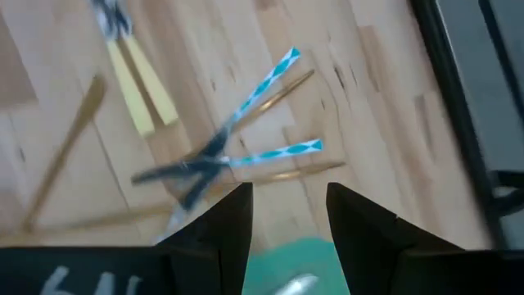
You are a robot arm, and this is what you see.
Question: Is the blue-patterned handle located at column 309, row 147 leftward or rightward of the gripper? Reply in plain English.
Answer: Right, that's it.

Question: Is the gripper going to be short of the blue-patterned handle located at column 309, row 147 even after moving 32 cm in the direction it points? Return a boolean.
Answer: False

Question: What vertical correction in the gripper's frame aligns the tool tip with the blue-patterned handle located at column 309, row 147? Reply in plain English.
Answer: You'd move 6.3 cm down.

